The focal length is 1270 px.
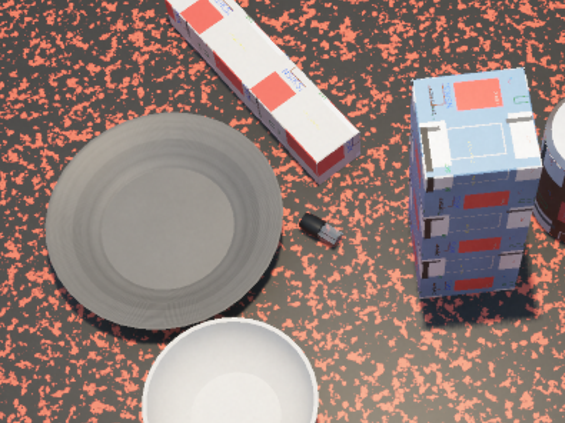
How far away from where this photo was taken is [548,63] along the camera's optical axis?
101.9cm

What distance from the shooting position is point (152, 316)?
933 millimetres

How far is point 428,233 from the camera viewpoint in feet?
2.74

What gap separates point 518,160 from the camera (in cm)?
76.4

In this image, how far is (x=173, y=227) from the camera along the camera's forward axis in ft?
3.21

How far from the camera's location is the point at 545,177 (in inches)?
35.27

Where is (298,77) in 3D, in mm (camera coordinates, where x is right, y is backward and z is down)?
(12, -988, -104)

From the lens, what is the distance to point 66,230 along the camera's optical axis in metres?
0.97

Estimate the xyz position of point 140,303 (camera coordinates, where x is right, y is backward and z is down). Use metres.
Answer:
(-0.106, -0.945, 0.069)

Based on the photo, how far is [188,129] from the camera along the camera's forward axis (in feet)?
3.27

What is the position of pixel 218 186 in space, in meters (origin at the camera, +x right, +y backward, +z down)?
(-0.050, -0.991, -0.019)

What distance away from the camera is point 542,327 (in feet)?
3.03
